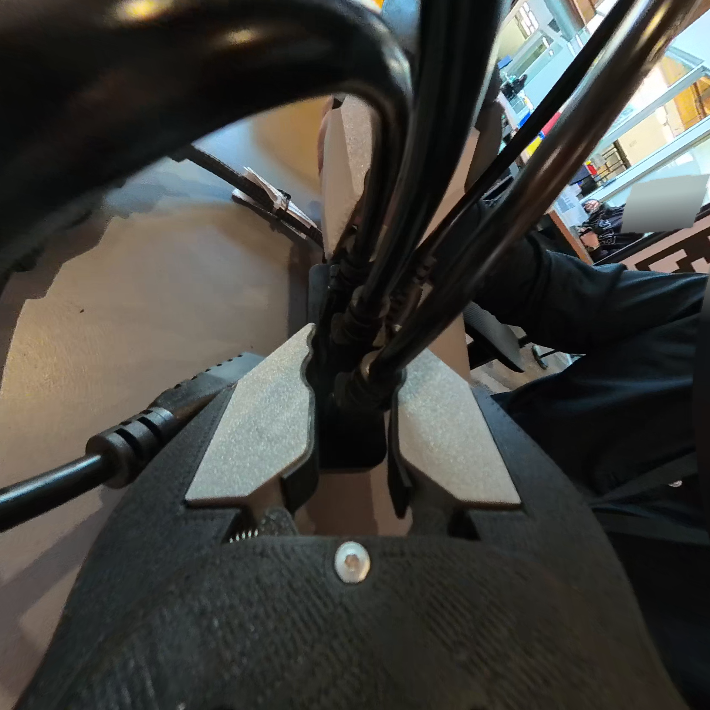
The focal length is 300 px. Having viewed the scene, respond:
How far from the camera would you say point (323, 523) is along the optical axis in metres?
0.143

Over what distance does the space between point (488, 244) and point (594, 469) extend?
36.5 centimetres

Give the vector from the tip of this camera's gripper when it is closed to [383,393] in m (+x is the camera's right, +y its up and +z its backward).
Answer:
(0.010, -0.027, 0.057)

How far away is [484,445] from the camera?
7.5 centimetres

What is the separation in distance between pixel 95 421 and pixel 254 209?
15.6 cm

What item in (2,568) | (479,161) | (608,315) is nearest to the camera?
(2,568)

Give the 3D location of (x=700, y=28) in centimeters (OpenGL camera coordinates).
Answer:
(368.1, 348.1, -317.3)

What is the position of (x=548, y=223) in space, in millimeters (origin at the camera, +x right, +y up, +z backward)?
(1260, 858, -1938)

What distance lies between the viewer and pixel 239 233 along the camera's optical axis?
0.600 feet

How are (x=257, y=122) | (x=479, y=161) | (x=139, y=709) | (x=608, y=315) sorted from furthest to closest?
(x=608, y=315) > (x=257, y=122) > (x=479, y=161) > (x=139, y=709)

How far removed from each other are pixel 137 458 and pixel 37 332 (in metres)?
0.069

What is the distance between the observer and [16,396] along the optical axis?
0.319 feet

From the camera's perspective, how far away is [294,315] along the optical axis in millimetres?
185

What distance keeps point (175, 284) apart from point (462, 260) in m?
0.139

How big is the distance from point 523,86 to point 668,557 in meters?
5.790

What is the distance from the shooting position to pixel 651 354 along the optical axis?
32.4 cm

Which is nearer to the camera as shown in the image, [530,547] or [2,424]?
[530,547]

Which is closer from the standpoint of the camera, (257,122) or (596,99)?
(596,99)

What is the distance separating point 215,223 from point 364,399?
0.146m

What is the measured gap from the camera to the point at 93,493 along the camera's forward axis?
3.91 inches

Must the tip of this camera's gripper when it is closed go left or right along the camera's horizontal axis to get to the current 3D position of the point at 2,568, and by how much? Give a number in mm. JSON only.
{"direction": "left", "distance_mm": 97}

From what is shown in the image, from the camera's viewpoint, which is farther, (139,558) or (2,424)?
(2,424)

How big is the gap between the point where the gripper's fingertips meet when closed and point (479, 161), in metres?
0.103

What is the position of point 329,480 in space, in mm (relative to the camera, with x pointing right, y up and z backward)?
(-13, -65, -154)

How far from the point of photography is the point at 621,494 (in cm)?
28.3

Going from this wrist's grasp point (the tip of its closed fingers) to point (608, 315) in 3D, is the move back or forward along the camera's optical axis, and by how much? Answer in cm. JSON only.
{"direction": "forward", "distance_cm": 20.5}

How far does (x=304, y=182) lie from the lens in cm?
25.0
